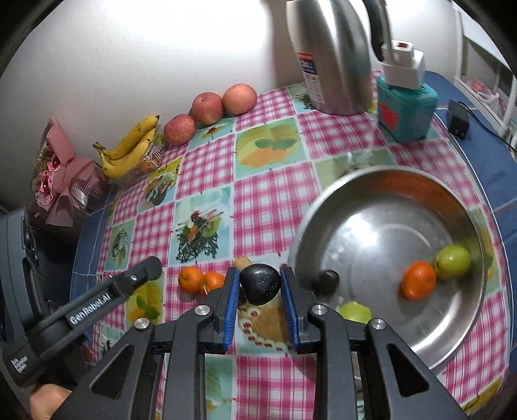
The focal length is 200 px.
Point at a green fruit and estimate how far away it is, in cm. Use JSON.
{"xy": [354, 312], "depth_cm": 14.9}
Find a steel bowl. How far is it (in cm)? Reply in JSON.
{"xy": [372, 181], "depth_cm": 19.8}
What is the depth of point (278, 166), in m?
0.287
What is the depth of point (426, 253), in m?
0.162
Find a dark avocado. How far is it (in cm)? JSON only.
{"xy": [260, 283], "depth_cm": 11.6}
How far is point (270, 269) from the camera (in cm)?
12.2
